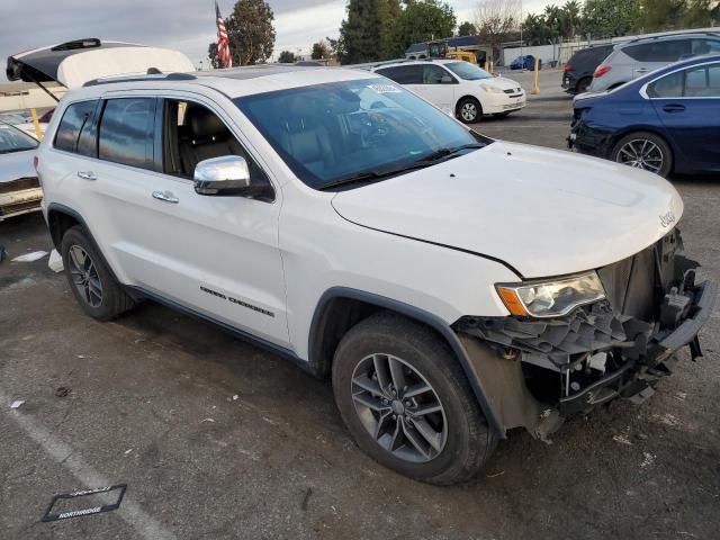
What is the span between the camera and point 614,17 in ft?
242

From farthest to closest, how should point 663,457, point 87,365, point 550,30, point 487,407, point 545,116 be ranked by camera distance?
point 550,30 > point 545,116 > point 87,365 > point 663,457 > point 487,407

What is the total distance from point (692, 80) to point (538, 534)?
667cm

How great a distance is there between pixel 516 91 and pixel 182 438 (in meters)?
14.3

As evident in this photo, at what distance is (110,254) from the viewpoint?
4.40 m

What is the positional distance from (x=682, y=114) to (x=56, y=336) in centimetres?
703

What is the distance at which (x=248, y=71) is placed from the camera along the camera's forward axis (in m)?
3.94

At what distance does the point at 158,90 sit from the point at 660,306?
10.1 feet

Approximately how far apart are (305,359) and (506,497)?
1.16 meters

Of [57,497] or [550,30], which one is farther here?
[550,30]

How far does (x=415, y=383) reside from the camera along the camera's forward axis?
2732 mm

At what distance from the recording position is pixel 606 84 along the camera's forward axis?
13188mm

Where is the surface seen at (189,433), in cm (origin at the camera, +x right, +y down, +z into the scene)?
(-95, 92, 341)

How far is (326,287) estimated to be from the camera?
2795 millimetres

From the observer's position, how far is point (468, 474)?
268cm

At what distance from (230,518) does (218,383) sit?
126cm

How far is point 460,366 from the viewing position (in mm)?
2492

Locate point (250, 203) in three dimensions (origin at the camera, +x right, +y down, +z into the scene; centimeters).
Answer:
(-56, -34, 311)

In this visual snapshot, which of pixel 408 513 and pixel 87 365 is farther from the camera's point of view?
pixel 87 365

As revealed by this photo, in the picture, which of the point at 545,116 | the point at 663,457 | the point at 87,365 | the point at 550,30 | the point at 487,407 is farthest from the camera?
the point at 550,30

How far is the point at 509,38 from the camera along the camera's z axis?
75.7 meters

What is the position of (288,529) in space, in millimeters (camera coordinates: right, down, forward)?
(-312, 1132, 2660)

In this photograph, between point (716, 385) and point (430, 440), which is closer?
point (430, 440)
